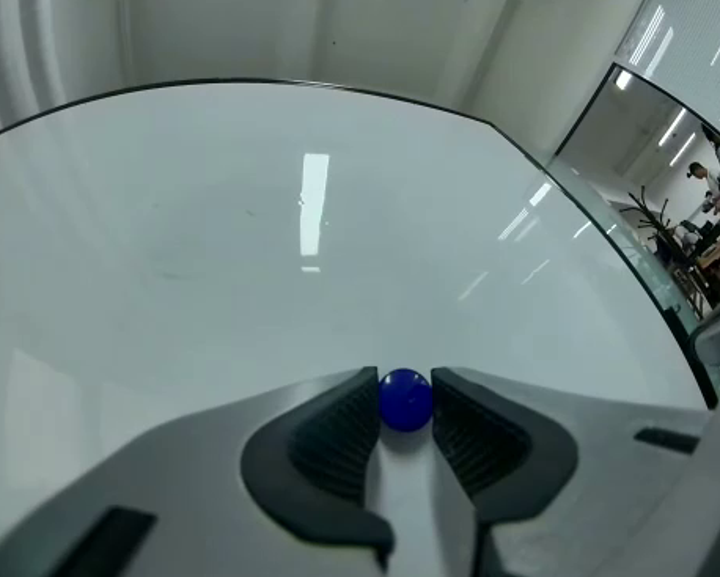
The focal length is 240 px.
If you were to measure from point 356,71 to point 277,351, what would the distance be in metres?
2.262

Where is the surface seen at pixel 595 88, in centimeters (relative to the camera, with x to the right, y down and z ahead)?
(165.0, -142.4, 80.8)

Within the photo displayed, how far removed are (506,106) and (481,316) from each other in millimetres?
2607

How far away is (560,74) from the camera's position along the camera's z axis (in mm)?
994

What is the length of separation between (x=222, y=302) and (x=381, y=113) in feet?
1.155

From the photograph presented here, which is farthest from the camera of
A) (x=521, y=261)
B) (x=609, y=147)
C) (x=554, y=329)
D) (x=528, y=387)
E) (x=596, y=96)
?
(x=609, y=147)

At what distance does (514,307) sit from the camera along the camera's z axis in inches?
6.16

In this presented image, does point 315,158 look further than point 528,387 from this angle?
Yes

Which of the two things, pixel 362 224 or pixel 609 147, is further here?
pixel 609 147

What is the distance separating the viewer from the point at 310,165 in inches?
7.97

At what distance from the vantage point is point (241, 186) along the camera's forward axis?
17.4cm

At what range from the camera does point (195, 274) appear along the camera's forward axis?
0.131 meters

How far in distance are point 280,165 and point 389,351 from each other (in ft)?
0.592

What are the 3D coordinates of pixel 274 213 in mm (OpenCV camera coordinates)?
(-63, -53, 165)

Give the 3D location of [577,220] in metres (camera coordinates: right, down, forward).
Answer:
(0.343, -0.100, 0.269)

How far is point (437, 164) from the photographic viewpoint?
0.252 metres

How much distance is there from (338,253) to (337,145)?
0.152m

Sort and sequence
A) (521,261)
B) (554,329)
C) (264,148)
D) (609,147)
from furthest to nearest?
(609,147)
(264,148)
(521,261)
(554,329)

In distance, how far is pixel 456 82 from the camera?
1.639 metres

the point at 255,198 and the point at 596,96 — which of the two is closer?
the point at 255,198

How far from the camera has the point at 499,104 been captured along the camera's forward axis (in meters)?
1.648

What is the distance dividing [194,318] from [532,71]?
8.812ft

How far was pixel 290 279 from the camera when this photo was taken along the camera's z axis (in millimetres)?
141
